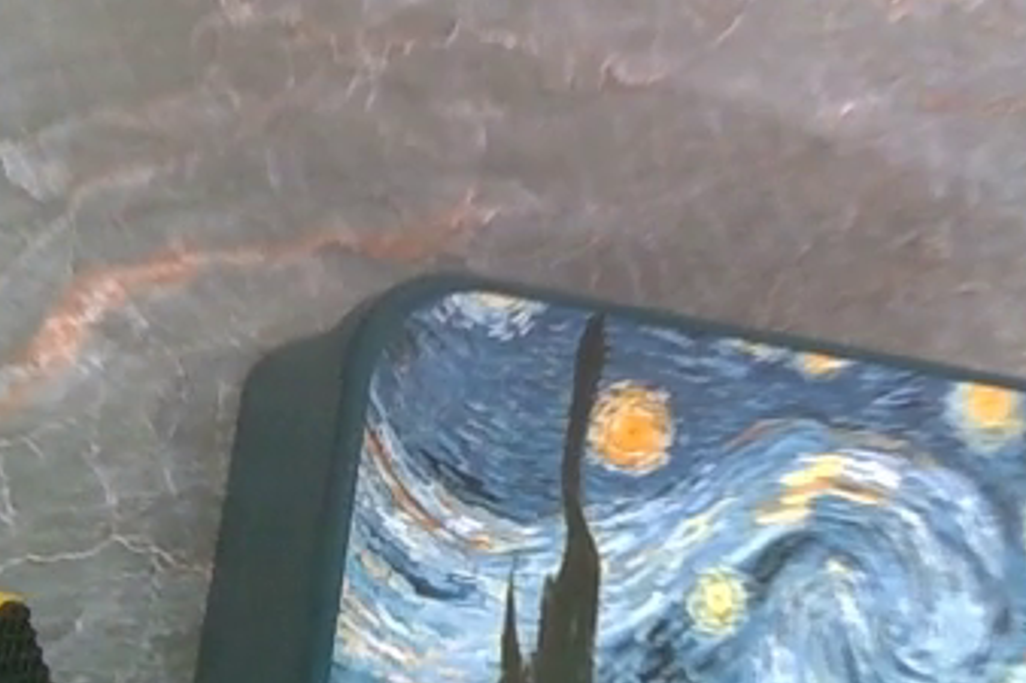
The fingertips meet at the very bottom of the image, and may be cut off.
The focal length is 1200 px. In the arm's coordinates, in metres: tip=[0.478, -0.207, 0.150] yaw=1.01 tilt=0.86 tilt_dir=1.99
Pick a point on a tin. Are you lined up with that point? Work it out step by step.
Tin: at (757, 635)
Where the gripper would land if it went straight down: (371, 599)
Error right in the picture ≈ 0.056 m
Error up in the picture ≈ -0.008 m
Picture right, in the arm's axes = (cos(yaw), sin(yaw)) = (cos(1.01), sin(1.01)) = (0.532, 0.847)
Picture up, in the arm's axes = (-sin(yaw), cos(yaw)) = (-0.847, 0.532)
Move = error right × picture right + error up × picture up = 0.056 × (0.532, 0.847) + (-0.008) × (-0.847, 0.532) = (0.037, 0.043) m
Goal = tip + move = (0.478, -0.207) + (0.037, 0.043) = (0.515, -0.164) m
Distance to move = √(0.037² + 0.043²) = 0.057 m
Lined up (within 0.02 m)? 0.057 ≥ 0.02, so no
